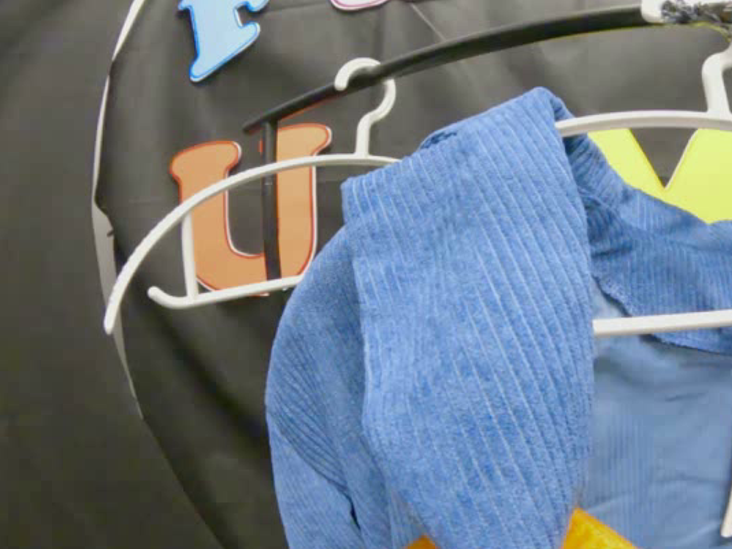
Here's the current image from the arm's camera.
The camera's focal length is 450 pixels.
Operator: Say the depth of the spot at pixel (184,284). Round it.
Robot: 69 cm
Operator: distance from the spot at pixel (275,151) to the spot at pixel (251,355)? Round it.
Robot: 39 cm
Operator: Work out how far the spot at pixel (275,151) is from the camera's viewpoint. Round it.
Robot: 45 cm
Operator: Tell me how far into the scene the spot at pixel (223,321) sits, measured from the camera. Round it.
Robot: 69 cm
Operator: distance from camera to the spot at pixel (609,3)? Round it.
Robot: 50 cm
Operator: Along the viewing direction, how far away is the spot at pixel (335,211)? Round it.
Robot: 66 cm
